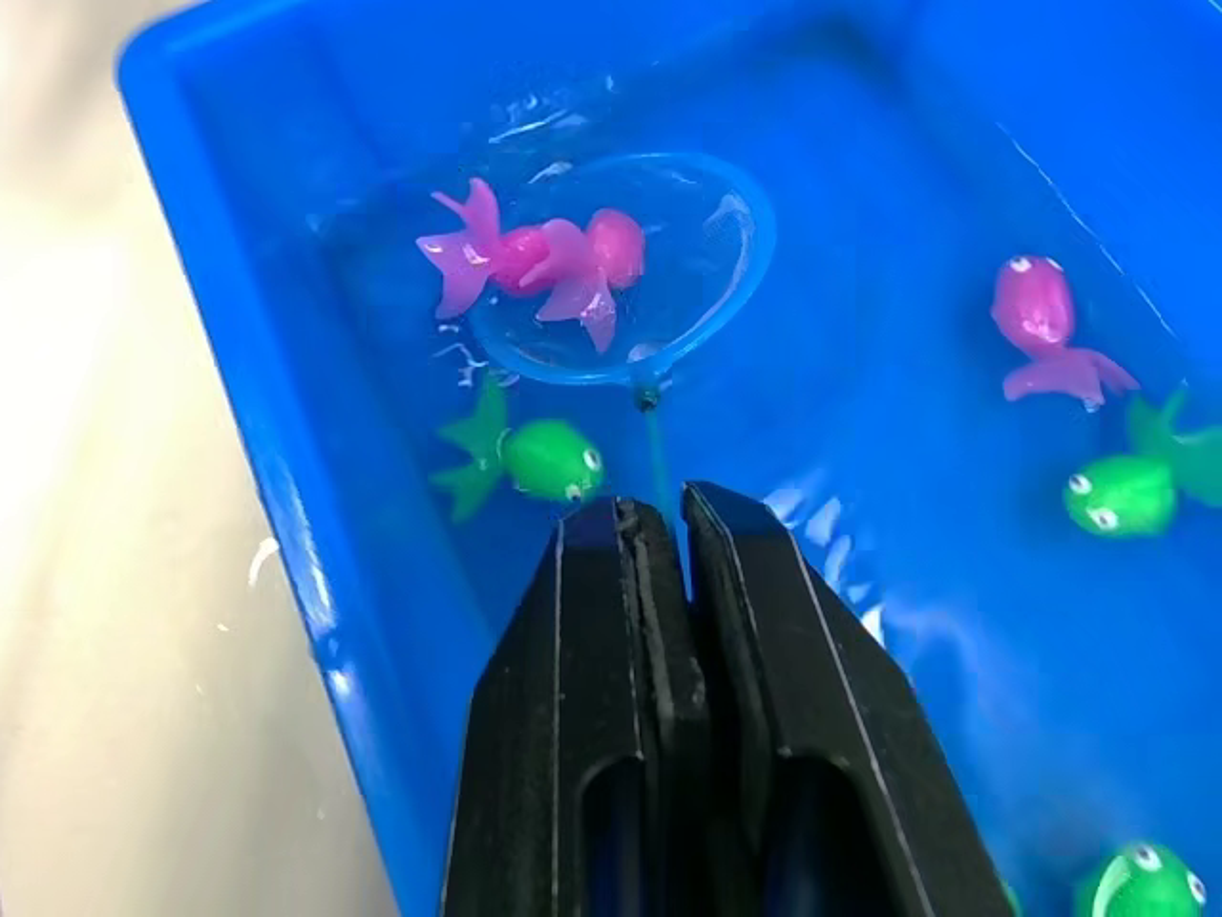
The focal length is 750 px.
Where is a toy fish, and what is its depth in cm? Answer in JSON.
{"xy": [1033, 300], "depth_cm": 16.7}
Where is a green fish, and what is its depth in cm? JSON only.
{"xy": [1121, 497], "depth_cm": 14.9}
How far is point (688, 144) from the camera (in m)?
0.197
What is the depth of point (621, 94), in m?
0.202
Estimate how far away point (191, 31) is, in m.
0.153
